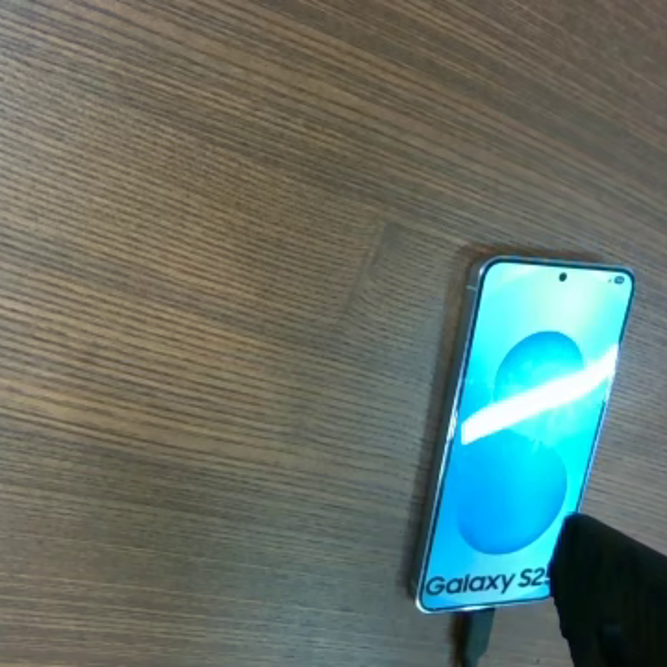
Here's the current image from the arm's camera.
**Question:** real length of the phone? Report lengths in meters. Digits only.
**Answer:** 0.145

